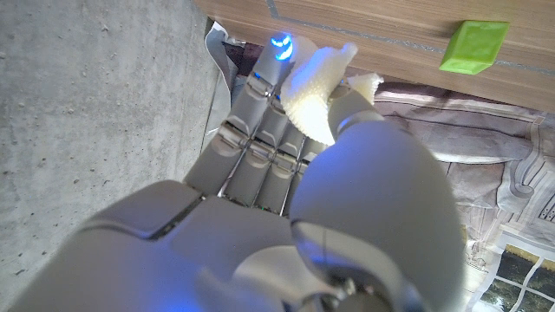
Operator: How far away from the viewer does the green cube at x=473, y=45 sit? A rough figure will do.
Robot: Approximately 29 cm.
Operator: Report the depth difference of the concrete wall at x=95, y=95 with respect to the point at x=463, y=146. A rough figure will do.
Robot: Approximately -33 cm.
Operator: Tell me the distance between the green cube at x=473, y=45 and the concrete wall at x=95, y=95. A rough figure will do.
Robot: Approximately 62 cm.
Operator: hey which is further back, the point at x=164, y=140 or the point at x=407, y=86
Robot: The point at x=407, y=86.
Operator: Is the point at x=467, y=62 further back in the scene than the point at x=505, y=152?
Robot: No.
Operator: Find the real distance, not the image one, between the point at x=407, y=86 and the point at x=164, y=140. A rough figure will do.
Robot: Approximately 77 cm.
